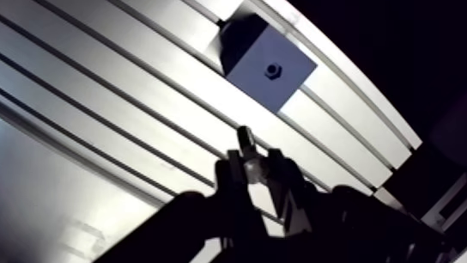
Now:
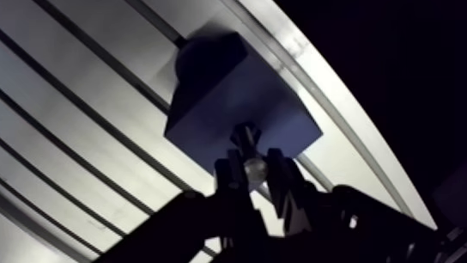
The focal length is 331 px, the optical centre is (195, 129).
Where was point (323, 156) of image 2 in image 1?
[322, 90]
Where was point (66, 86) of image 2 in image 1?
[142, 61]
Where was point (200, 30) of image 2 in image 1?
[233, 14]
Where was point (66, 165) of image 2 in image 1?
[143, 120]
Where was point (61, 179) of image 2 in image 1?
[139, 132]
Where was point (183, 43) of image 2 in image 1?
[223, 23]
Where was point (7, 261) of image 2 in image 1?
[89, 218]
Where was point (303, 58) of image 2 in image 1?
[299, 25]
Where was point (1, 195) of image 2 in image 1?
[85, 157]
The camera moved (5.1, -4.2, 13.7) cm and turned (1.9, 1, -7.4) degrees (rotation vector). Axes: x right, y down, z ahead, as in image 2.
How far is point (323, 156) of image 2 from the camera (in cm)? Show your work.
In image 1: (322, 90)
Lens distortion: too large to triangulate
Depth ≈ 29.3 cm
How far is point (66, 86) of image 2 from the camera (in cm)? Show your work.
In image 1: (142, 61)
Lens distortion: too large to triangulate
Depth ≈ 27.5 cm
